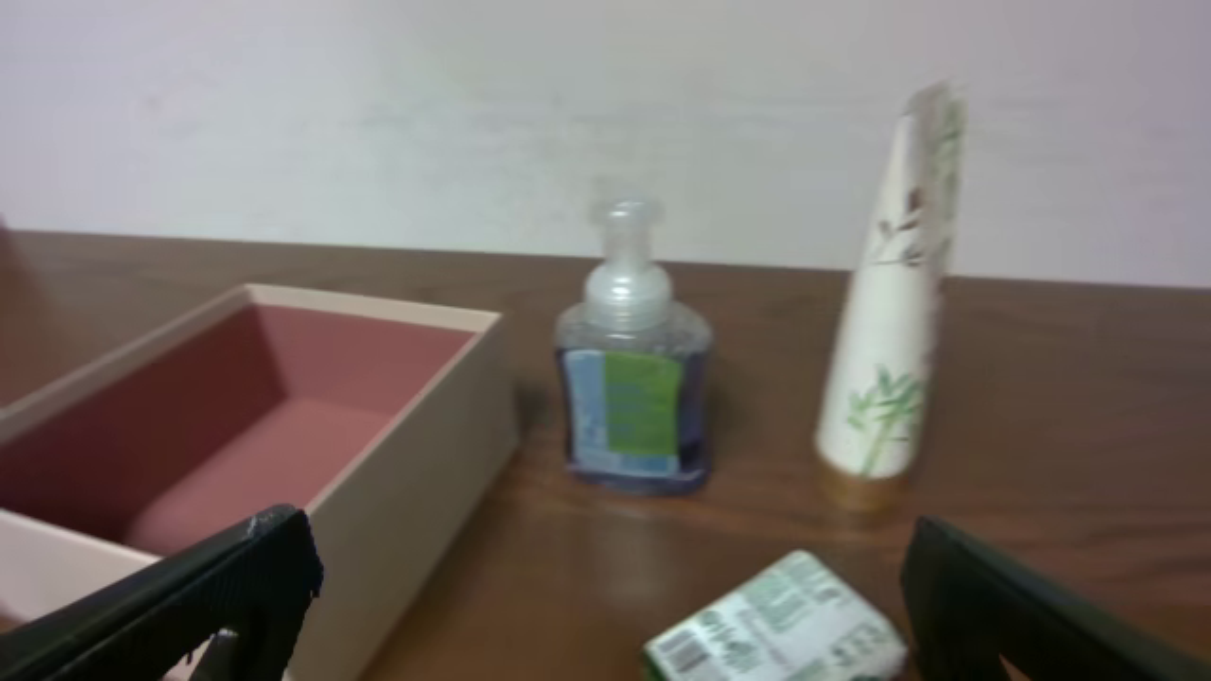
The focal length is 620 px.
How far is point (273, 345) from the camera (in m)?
0.422
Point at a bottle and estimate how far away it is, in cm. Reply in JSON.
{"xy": [632, 339], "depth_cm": 29.5}
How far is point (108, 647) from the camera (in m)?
0.060
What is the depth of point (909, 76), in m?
0.491
